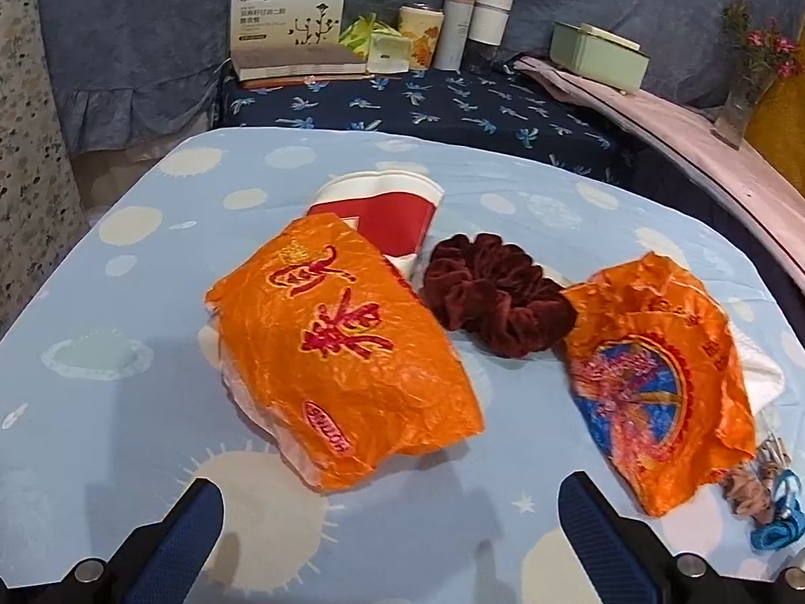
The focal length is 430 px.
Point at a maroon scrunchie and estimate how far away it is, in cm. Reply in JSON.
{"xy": [484, 285], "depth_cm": 21.3}
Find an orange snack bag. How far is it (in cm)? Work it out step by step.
Position in the image: (336, 358)
Edges: (261, 426), (419, 301)
Apparent size = sqrt((419 - 261)**2 + (426 - 301)**2) = 201 px
Actual size ~ 8.5 cm
Distance = focal length * actual size / apparent size = 430 * 8.5 / 201 = 18.2 cm
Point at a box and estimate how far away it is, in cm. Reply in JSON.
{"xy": [282, 1], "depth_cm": 55.3}
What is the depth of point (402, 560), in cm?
15.3
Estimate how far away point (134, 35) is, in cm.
48.4
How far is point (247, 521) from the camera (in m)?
0.15
